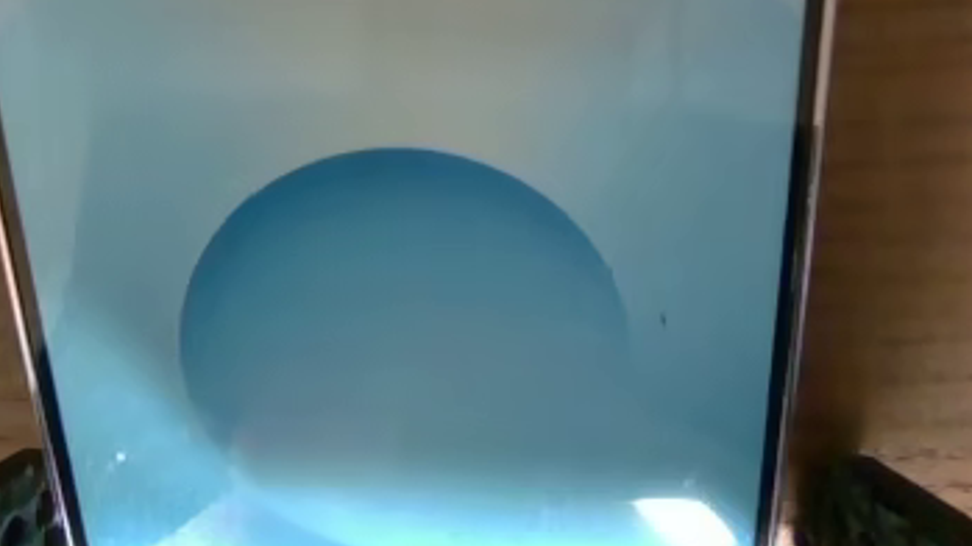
With respect to the gripper tips, the lateral displacement of the phone near [396, 48] is 3 mm to the left.
The up/down move of the end effector in its own frame that lines it up with the phone near [396, 48] is 49 mm up.
